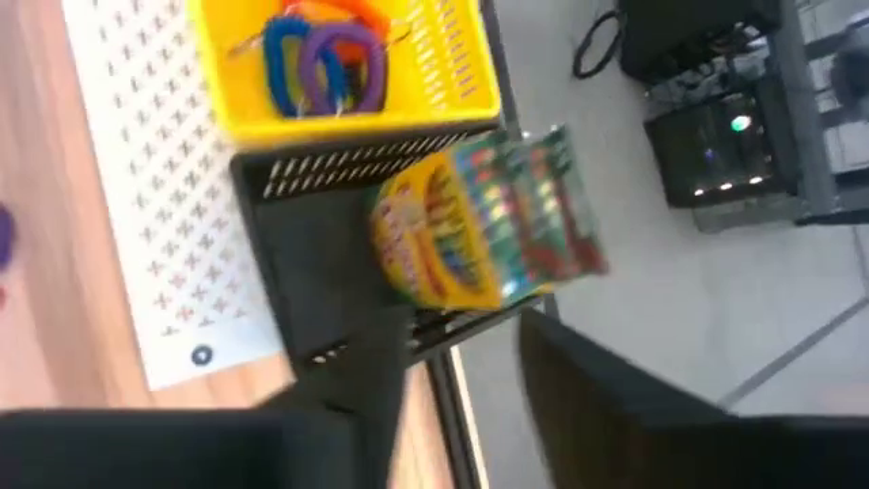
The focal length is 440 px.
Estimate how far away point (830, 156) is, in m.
1.875
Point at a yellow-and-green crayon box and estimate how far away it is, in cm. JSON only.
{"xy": [482, 231], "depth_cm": 18.9}
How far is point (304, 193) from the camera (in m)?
0.241
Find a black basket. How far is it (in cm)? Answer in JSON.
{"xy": [306, 258], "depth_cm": 24.1}
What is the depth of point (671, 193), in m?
2.204
